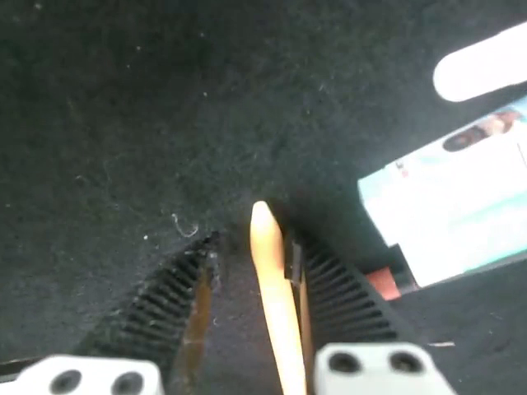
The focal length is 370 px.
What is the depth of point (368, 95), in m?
0.101
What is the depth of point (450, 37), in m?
0.092
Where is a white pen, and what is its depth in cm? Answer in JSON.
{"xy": [486, 67], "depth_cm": 9.5}
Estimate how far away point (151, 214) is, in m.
0.125
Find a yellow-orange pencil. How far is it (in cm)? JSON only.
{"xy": [272, 288], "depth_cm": 12.8}
